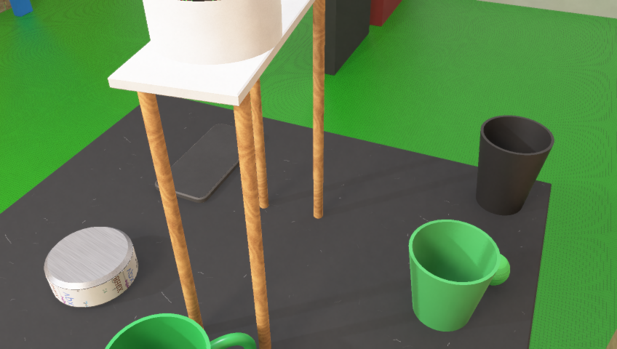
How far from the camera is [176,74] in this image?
33.2cm

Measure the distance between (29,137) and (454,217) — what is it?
2.08 metres

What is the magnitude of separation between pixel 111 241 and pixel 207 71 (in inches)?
11.78

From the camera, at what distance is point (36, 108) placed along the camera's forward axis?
242.7 centimetres

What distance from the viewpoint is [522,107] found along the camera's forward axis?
7.885ft

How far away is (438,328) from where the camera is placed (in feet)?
1.69

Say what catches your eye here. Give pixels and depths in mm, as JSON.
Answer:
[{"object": "phone", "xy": [206, 164], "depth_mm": 709}]

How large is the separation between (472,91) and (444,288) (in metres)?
2.19

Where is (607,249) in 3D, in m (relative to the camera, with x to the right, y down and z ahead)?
(0.938, 0.236, 1.737)

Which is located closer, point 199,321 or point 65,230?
point 199,321

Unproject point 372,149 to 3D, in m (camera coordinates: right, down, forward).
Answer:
(0.087, -0.034, 0.746)

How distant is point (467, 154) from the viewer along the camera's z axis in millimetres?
2137

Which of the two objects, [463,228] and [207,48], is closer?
[207,48]

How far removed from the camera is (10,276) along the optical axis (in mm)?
575

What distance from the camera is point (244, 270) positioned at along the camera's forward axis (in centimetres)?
57.9

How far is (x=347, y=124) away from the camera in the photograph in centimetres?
230.7

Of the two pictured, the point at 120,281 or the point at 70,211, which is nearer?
the point at 120,281

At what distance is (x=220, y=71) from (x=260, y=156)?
0.28m
